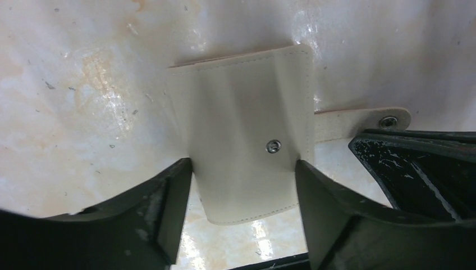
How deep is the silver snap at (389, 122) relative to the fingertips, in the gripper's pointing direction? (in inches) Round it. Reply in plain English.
The forward distance from the fingertips along the gripper's axis to the silver snap at (389, 122) is 1 in.
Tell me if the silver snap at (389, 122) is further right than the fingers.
Yes
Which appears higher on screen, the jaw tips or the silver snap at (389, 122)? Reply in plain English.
The silver snap at (389, 122) is higher in the camera image.
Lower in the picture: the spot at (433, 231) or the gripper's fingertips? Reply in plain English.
The spot at (433, 231) is lower in the picture.
